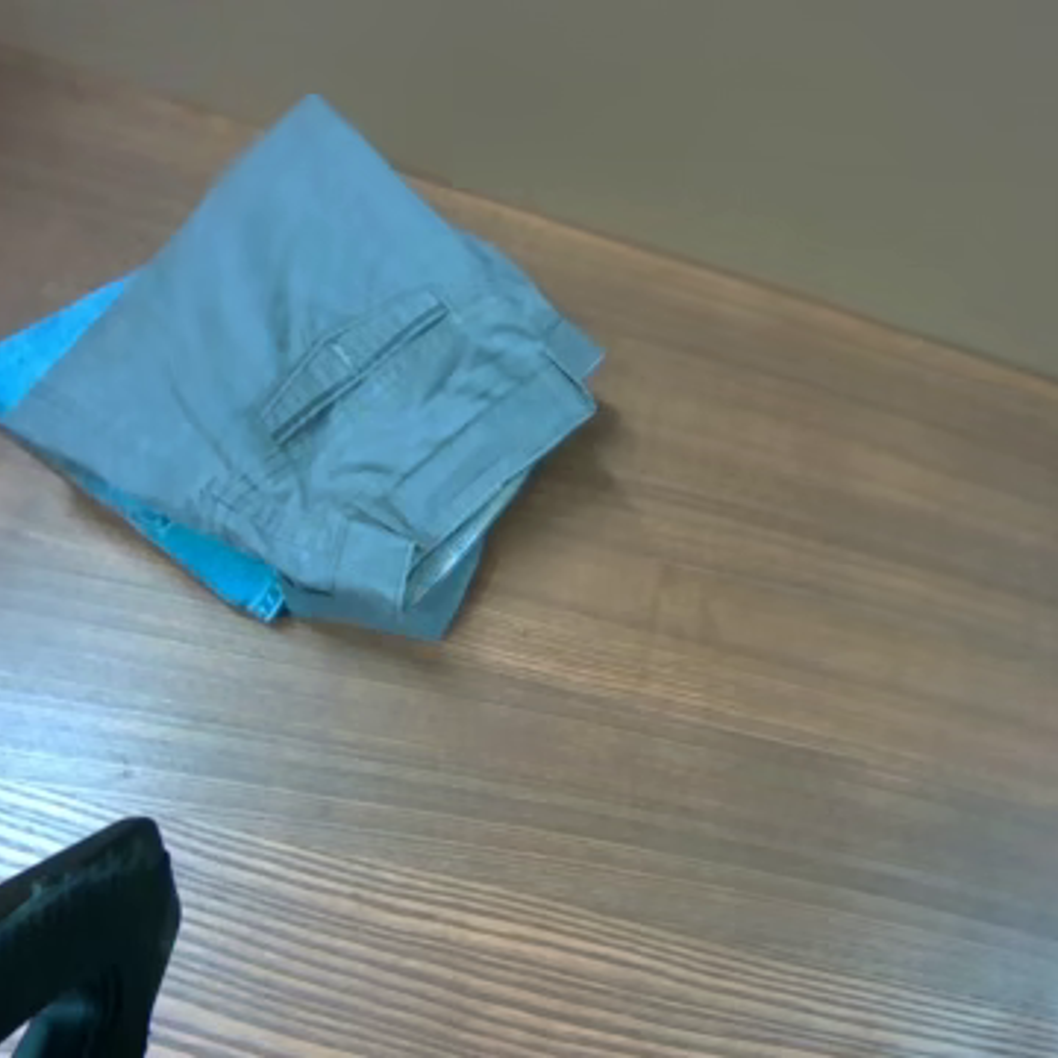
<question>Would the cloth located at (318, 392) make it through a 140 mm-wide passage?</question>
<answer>No.</answer>
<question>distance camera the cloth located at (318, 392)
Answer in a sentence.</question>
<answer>From where the picture was taken, the cloth located at (318, 392) is about 526 mm away.</answer>
